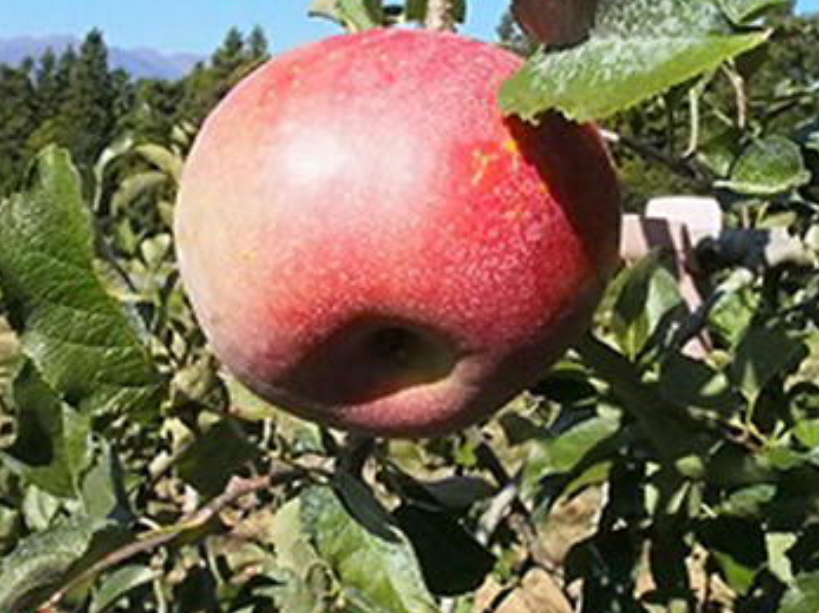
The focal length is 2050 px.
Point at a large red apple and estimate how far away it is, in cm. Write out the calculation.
Location: (392, 232)
Edges: (180, 213), (614, 251)
Span in the image = sqrt((614 - 180)^2 + (251 - 213)^2) = 436 px
Actual span ≈ 9.2 cm
Depth = focal length * actual span / span in the image = 2050 * 9.2 / 436 = 43.3 cm
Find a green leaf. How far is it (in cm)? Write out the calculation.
Location: (67, 295)
Edges: (38, 154), (112, 409)
Span in the image = sqrt((112 - 38)^2 + (409 - 154)^2) = 266 px
Actual span ≈ 6.1 cm
Depth = focal length * actual span / span in the image = 2050 * 6.1 / 266 = 47.0 cm
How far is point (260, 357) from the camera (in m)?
0.44
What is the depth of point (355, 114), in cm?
43.1
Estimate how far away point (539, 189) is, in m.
0.43
